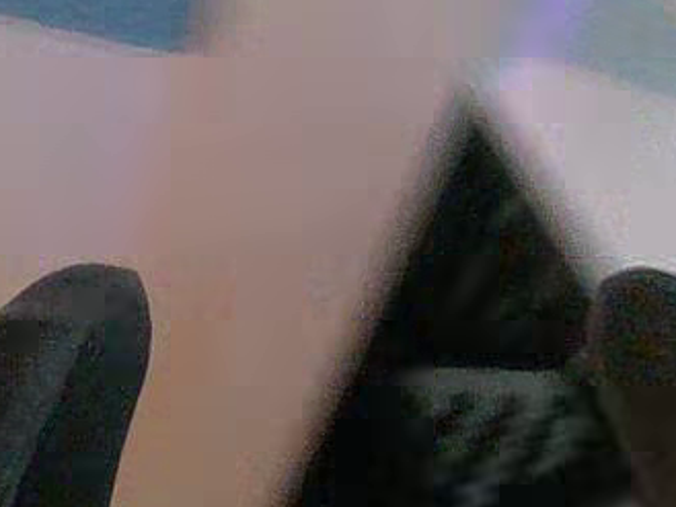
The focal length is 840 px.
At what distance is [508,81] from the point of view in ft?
1.416

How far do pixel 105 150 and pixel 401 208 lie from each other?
110mm

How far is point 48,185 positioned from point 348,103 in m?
0.112

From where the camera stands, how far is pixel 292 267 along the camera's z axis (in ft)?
1.071

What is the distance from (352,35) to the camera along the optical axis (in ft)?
0.878

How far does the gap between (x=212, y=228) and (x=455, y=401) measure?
2.267 ft

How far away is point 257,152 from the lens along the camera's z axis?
0.292m

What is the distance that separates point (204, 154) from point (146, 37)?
0.047 metres

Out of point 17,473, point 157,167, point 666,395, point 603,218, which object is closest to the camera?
point 17,473

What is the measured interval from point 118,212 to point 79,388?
23.8 centimetres

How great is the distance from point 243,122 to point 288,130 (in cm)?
1.6

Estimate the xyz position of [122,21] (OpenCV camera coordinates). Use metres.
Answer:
(-0.067, -0.073, 0.257)

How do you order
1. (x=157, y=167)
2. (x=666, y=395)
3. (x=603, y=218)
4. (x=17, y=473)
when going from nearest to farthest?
(x=17, y=473)
(x=666, y=395)
(x=157, y=167)
(x=603, y=218)

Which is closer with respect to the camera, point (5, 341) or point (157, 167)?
point (5, 341)

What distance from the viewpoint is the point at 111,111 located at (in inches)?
10.97

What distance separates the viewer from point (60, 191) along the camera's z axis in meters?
0.299

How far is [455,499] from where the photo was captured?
0.861m

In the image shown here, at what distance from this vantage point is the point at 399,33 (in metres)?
0.270

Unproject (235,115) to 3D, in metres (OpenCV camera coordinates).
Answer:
(-0.035, -0.047, 0.282)

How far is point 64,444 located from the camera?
0.232ft

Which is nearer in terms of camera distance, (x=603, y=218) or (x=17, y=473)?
(x=17, y=473)

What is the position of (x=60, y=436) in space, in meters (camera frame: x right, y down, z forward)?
(-0.023, 0.015, 0.070)

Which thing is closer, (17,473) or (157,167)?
(17,473)
